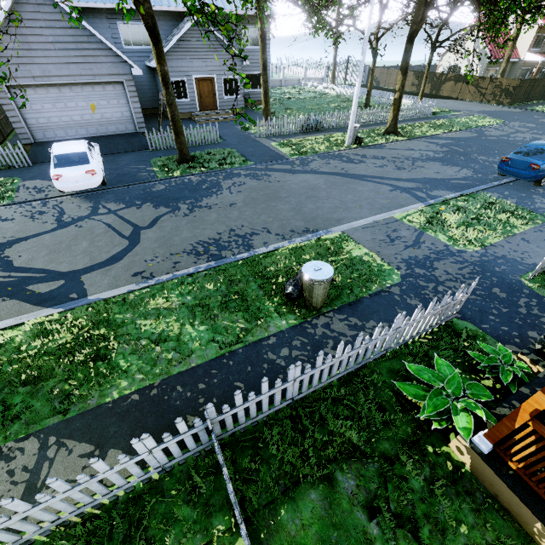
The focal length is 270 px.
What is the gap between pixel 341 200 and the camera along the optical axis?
1066cm

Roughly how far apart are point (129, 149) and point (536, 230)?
718 inches

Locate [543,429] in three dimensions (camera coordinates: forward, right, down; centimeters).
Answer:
(290, 288, 167)

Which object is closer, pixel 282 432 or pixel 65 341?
pixel 282 432

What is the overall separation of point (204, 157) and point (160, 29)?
13.6m

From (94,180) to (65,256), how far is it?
4.42 m

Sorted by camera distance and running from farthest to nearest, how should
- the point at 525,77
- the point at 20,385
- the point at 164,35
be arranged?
the point at 525,77 > the point at 164,35 > the point at 20,385

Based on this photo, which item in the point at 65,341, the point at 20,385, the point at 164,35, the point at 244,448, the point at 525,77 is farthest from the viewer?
the point at 525,77

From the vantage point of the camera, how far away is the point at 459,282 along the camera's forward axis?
22.4 ft

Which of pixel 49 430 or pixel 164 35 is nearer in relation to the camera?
pixel 49 430

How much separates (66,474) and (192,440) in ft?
6.10

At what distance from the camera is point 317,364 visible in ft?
13.1

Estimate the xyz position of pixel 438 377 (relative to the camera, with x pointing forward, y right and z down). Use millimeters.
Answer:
(4176, 2538, 1612)

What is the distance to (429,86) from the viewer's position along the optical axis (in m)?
33.5

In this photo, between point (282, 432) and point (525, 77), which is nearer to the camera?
point (282, 432)

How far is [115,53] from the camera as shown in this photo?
44.4 ft

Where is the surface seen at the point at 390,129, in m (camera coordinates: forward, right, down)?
(18.02, 7.80, -9.43)

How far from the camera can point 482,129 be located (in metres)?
19.7

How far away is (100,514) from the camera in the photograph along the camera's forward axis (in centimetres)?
330

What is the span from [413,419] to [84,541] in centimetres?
463

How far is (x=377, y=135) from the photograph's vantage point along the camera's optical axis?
1780cm

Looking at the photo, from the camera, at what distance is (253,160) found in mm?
14227

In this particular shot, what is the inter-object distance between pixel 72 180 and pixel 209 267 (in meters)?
7.38
